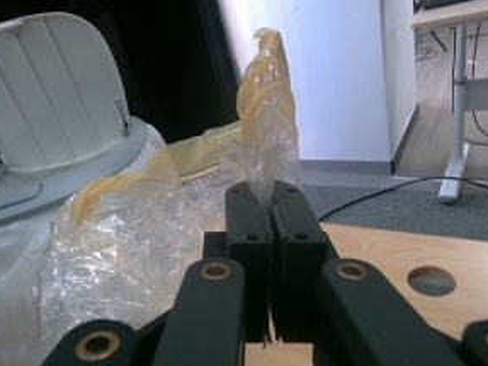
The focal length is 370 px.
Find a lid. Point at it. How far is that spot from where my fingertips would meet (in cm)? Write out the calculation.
Where the fingertips would meet: pixel (258, 211), depth ≈ 11.2 cm
Lid: pixel (33, 77), depth ≈ 37.7 cm
Ahead = object depth - fingertip depth = 37.7 - 11.2 = 26.5 cm
Right of the fingertips ≈ -21.0 cm
Down from the fingertips ≈ -12.2 cm
Distance = sqrt(ahead^2 + right^2 + down^2) = sqrt(26.5^2 + (-21.0)^2 + (-12.2)^2) = 35.9 cm
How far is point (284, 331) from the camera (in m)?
0.082
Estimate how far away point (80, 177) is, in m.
0.284
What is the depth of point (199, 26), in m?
1.408
